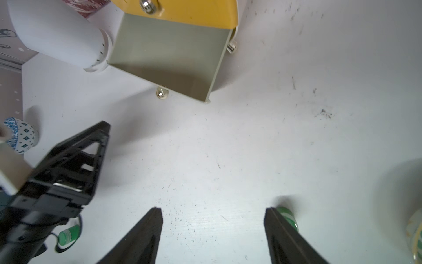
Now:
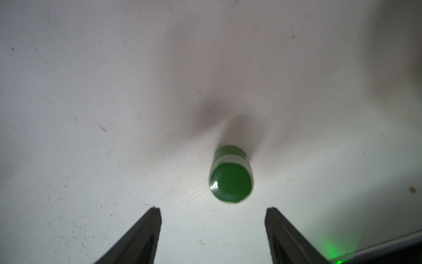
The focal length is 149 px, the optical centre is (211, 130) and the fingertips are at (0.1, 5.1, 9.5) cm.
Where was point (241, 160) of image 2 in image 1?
[291, 218]
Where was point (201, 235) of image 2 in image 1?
[248, 253]
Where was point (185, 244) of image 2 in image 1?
[235, 253]
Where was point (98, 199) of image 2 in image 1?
[196, 200]
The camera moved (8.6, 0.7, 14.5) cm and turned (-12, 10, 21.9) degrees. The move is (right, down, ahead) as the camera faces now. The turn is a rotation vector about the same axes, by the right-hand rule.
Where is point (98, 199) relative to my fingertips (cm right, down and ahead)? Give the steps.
Same point in image 1: (196, 200)
Lens distortion: small
With the camera's turn undone = (196, 200) rotated by (12, -10, -21.9) degrees = (192, 172)
Disparity in x = 192 - 98 = 94 px
Pixels from centre = 192 - 211 = -19 px
Depth = (focal length · move right - pixels from centre · move ahead) / disparity = (149 · 8.6 - (-19) · 14.5) / 94 = (1281.4 - (-275.5)) / 94 = 1556.9 / 94 = 16.6 cm
Right of the camera ≈ -12.7 cm
Down from the camera ≈ 7.2 cm
From the fingertips = (right, down, depth) - fingertips = (-12.7, 7.2, 16.6) - (0.1, 5.1, 9.5) = (-12.8, 2.1, 7.1) cm
Would the fingertips close on that exact spot? no
